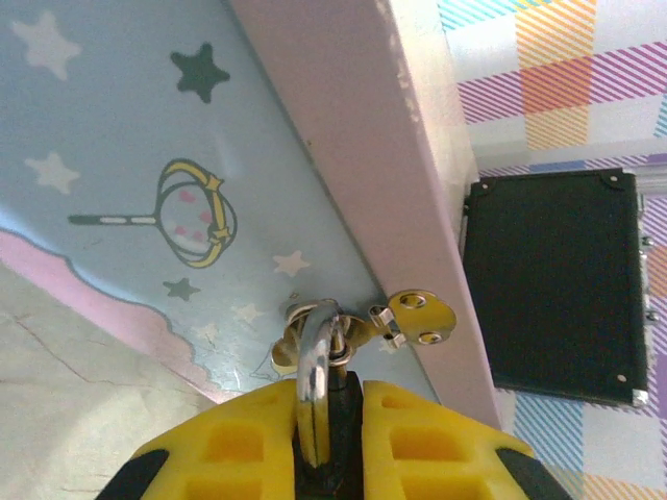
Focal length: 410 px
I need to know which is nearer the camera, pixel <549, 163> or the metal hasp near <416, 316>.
metal hasp near <416, 316>
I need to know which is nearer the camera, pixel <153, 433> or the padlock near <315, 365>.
padlock near <315, 365>
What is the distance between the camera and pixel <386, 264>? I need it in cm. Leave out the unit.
8.3
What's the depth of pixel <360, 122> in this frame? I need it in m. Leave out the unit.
0.061
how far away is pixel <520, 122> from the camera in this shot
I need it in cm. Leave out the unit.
66.1
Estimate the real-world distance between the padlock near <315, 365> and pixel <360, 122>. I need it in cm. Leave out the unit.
4.4
